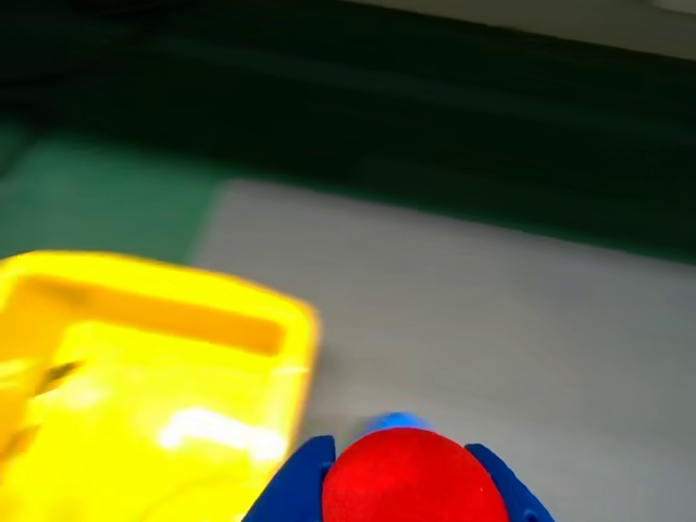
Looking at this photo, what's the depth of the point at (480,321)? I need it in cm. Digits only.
23.4

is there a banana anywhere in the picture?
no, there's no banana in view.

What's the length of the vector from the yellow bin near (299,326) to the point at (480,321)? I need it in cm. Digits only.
12.3

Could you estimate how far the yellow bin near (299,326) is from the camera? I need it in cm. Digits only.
16.8

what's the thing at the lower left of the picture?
a yellow plastic bin

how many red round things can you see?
just one

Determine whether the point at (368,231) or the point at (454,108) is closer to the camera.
point at (368,231)

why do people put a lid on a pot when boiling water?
it keeps the heat in so the water boils faster.

